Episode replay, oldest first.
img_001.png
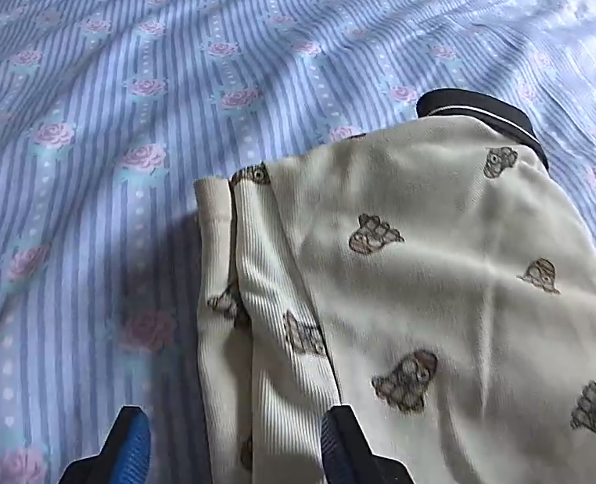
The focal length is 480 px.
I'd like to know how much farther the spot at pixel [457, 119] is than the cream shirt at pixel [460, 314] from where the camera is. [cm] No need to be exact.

About 3 centimetres.

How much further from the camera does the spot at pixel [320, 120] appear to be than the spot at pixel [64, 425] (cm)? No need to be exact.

About 11 centimetres.

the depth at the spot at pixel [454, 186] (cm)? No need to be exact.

About 18 centimetres.

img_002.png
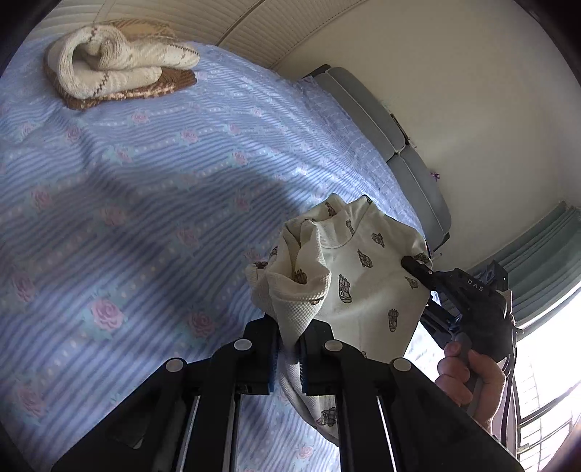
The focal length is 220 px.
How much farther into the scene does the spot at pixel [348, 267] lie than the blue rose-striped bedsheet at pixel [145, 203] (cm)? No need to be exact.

About 4 centimetres.

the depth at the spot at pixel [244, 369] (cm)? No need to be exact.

About 7 centimetres.

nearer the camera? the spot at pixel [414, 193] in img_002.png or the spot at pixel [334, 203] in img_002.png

The spot at pixel [334, 203] in img_002.png.

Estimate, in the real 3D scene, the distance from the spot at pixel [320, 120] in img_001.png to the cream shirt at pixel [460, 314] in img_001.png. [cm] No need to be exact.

About 13 centimetres.

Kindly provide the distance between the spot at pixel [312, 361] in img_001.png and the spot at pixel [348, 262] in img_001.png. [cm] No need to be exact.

About 4 centimetres.

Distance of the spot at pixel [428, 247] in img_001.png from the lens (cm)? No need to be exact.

About 17 centimetres.

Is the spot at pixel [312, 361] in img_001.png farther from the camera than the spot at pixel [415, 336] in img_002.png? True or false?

False.

